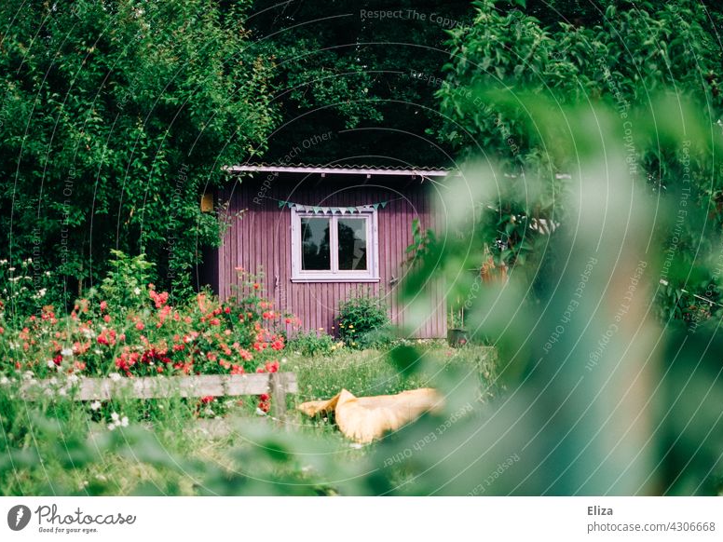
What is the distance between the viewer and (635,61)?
1.36m

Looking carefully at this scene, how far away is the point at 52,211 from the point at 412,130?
525 cm

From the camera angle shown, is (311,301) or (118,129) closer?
(118,129)

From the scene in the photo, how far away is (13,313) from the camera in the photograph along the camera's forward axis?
4.28 m

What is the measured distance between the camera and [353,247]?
8797 mm

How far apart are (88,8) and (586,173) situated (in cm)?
399

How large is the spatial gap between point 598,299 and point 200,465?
786 mm

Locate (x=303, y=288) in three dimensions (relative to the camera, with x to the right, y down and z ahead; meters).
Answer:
(-0.77, 0.23, 8.73)

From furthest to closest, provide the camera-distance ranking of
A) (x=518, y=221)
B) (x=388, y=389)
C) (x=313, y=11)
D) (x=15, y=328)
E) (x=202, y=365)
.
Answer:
(x=313, y=11), (x=202, y=365), (x=15, y=328), (x=388, y=389), (x=518, y=221)

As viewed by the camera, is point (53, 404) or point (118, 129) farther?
point (118, 129)

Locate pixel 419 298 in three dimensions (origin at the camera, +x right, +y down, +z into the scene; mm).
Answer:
(81, 38, 913)

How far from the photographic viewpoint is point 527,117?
125 cm

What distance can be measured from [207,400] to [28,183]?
3.44 meters

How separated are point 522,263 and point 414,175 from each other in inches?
262

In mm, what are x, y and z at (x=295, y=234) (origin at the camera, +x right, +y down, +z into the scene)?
(-902, -505, 9016)

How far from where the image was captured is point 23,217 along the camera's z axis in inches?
209

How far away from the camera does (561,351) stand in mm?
1181

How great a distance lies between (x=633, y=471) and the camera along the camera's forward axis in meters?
1.33

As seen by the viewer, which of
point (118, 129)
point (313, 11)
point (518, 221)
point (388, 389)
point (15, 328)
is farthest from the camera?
point (313, 11)

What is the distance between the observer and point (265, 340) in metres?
5.29

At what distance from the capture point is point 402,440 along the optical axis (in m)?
1.07

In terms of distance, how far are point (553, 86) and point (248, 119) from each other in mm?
4415

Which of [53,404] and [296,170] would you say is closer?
[53,404]
